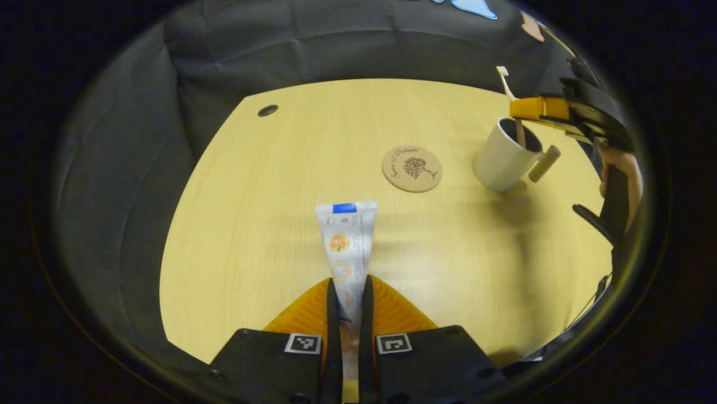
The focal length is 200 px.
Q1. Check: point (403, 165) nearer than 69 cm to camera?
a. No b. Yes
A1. b. Yes

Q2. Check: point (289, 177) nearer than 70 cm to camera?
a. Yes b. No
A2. a. Yes

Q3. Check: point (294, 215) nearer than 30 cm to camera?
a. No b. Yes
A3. b. Yes

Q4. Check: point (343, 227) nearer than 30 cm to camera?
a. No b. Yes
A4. b. Yes

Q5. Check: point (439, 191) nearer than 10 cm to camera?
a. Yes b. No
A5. b. No

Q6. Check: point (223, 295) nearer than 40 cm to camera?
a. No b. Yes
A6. b. Yes

